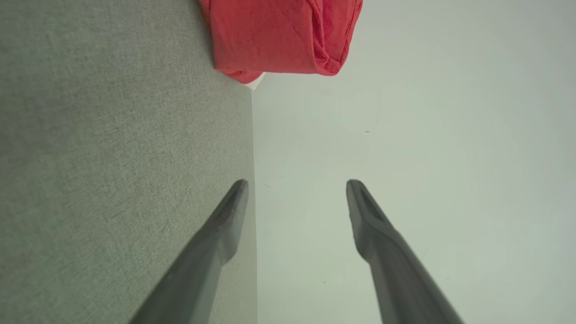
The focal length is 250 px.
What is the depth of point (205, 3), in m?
0.179
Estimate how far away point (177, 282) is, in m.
0.061
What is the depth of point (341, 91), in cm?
52.9
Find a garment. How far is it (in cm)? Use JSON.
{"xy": [278, 32], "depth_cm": 18.3}
